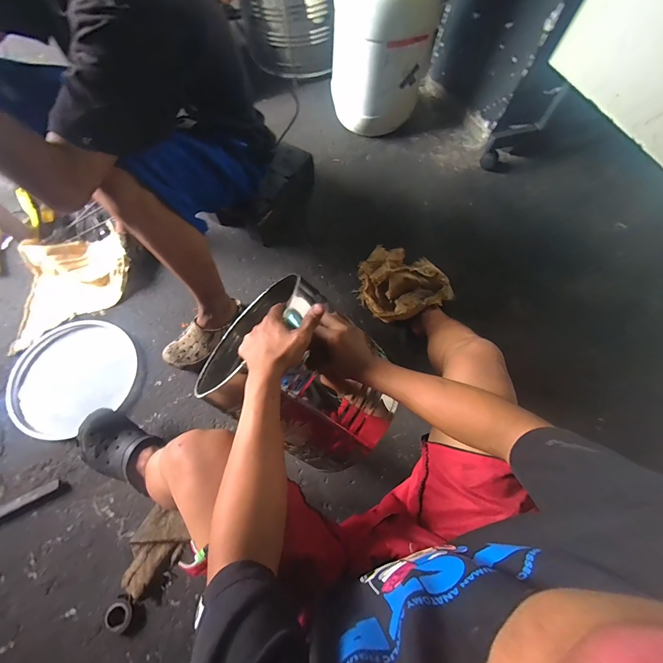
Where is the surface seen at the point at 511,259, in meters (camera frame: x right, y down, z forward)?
(0.655, -0.264, 1.122)

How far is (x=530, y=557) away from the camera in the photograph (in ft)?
0.800

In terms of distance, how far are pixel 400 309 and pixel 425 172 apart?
565 millimetres

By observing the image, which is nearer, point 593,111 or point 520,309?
point 593,111

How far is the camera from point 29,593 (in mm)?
652

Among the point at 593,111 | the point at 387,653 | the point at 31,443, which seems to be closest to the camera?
the point at 387,653

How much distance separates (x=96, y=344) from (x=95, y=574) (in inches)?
21.29

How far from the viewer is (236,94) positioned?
2.206 ft

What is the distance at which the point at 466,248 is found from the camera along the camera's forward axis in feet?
3.838

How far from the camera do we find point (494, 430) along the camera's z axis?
378mm

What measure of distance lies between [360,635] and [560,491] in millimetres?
212

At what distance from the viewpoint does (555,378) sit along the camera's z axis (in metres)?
1.235

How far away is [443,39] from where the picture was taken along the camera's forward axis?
1.149 m

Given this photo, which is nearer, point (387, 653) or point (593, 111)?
point (387, 653)

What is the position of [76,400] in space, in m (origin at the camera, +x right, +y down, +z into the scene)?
(-0.656, 0.177, 0.792)

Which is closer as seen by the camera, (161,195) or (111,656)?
(161,195)

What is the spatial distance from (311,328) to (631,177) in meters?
0.999

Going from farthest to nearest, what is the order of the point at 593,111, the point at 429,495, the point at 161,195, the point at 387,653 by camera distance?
the point at 593,111 → the point at 161,195 → the point at 429,495 → the point at 387,653

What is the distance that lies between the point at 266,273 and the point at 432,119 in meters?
1.036

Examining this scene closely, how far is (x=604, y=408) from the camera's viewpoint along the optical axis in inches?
46.67

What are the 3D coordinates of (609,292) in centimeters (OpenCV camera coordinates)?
(109.2, -15.4, 120.6)

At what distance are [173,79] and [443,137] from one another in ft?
3.435

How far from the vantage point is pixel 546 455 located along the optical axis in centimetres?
31.3
